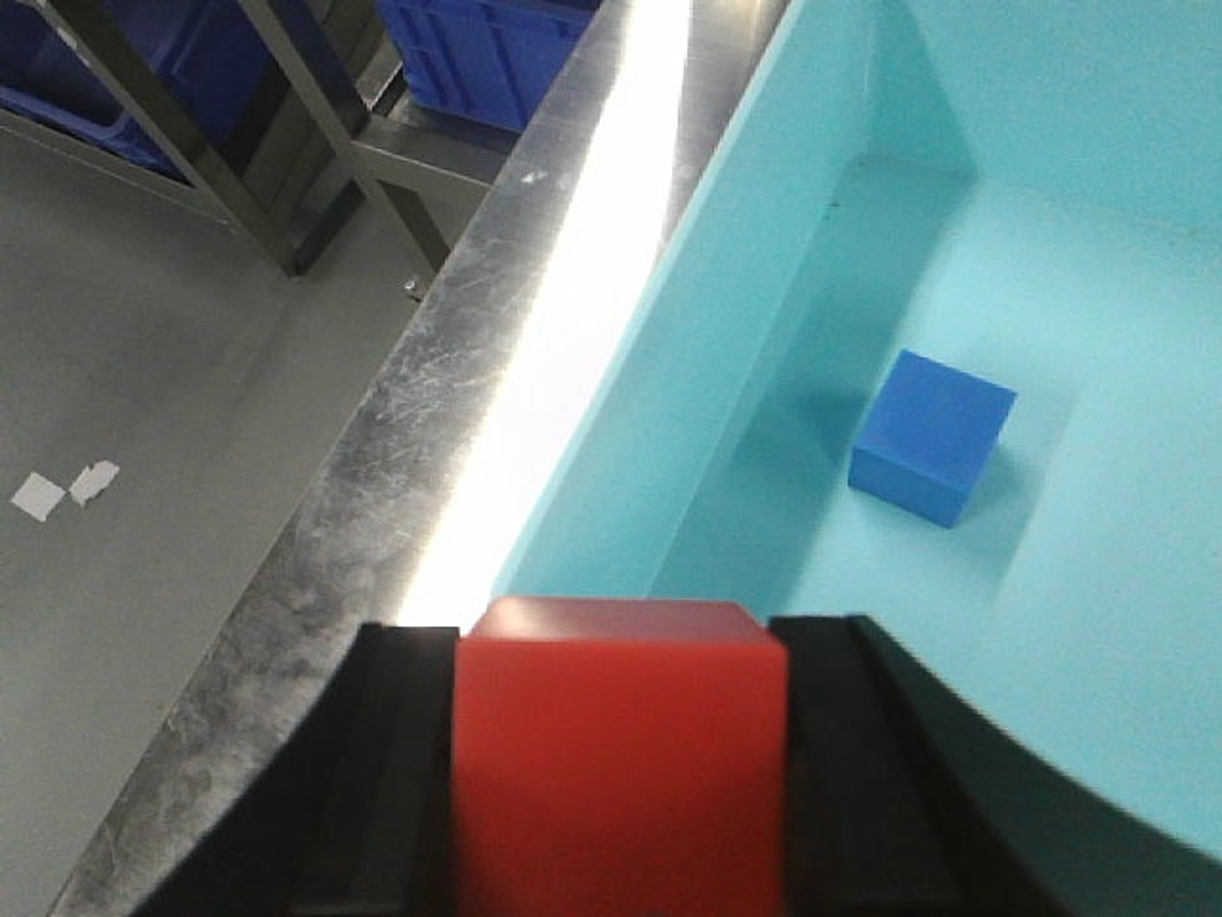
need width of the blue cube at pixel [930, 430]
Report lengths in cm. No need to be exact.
3
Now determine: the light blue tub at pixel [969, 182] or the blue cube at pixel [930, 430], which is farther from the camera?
light blue tub
